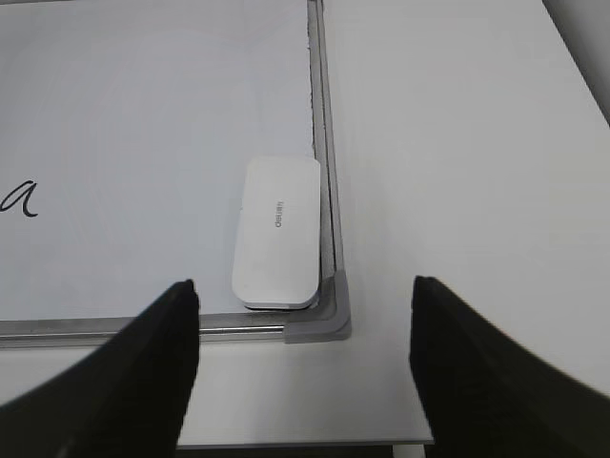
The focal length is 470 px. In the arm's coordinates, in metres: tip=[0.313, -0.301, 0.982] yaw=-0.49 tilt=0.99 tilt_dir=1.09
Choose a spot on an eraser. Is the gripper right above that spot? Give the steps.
Eraser: at (276, 233)
Where the gripper would land: (301, 430)
Offset right in the picture ~ -0.017 m
Offset up in the picture ~ 0.132 m
Picture right, in the arm's axes = (cos(yaw), sin(yaw)) = (cos(-0.49), sin(-0.49)) = (0.882, -0.471)
Picture up, in the arm's axes = (-sin(yaw), cos(yaw)) = (0.471, 0.882)
Move = offset right * picture right + offset up * picture up = -0.017 * (0.882, -0.471) + 0.132 * (0.471, 0.882) = (0.047, 0.124) m
Target = tip + move = (0.313, -0.301) + (0.047, 0.124) = (0.360, -0.177) m
Distance to move = sqrt(0.047**2 + 0.124**2) = 0.133 m
Lined up (within 0.02 m)? 0.133 >= 0.02, so no
